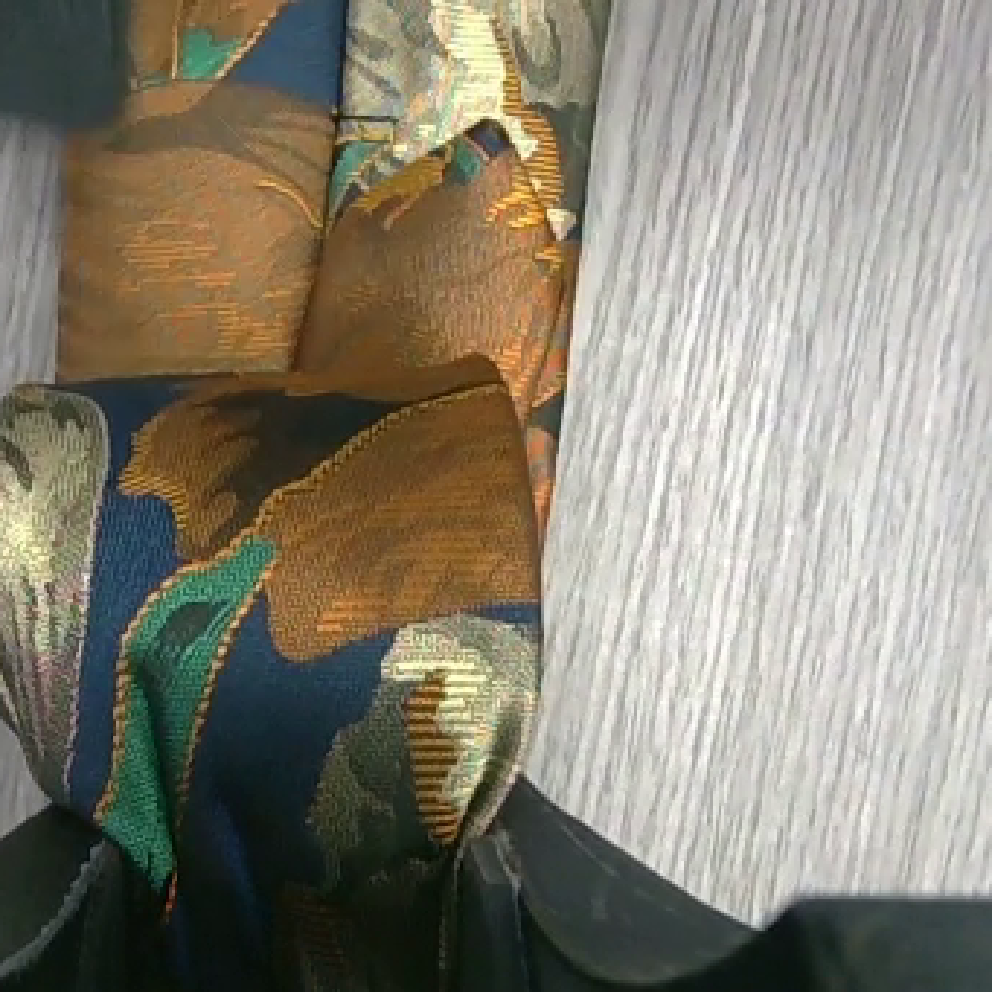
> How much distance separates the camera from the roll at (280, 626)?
97 mm
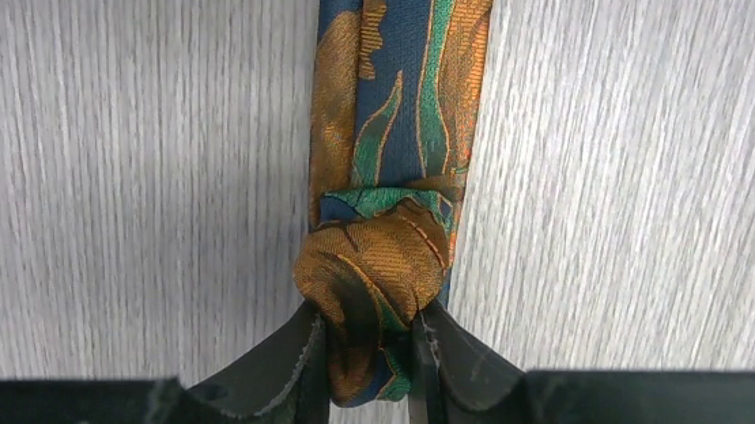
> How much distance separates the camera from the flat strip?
127 mm
